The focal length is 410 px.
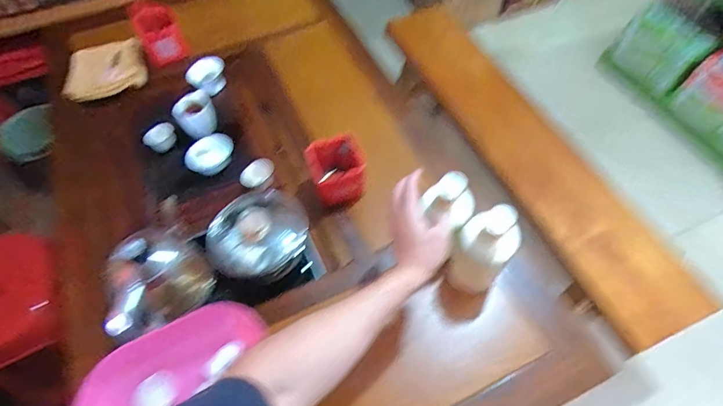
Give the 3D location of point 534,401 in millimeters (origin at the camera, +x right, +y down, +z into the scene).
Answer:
(266, 305, 625)

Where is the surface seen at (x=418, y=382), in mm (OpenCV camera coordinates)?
(91, 286, 648)

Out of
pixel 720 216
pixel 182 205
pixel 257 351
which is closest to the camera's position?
pixel 257 351

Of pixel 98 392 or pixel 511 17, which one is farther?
pixel 511 17

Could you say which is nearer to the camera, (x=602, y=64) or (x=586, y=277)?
(x=586, y=277)

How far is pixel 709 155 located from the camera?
70.88 inches

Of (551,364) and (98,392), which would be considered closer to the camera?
(98,392)

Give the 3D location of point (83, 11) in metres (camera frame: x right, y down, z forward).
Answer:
(-0.947, -0.650, 1.382)

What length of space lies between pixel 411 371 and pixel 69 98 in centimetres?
102.1

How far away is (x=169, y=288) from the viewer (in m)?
0.662

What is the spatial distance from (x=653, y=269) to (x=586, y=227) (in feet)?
0.607

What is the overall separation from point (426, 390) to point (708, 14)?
212.6 centimetres

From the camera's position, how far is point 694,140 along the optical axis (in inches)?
73.27

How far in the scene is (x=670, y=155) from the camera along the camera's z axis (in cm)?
195.7

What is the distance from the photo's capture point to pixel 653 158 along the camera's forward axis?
2039 millimetres

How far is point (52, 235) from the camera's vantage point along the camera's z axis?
3.938 ft

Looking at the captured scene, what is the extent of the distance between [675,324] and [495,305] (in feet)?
2.010

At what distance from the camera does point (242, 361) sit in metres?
0.384

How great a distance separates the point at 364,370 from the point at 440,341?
0.135 m

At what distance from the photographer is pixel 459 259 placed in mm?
738

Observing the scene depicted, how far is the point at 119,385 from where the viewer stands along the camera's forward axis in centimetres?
60.5

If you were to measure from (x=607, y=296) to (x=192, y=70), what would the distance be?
1.193m

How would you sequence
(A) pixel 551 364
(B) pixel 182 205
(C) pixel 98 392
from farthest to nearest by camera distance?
(B) pixel 182 205, (A) pixel 551 364, (C) pixel 98 392
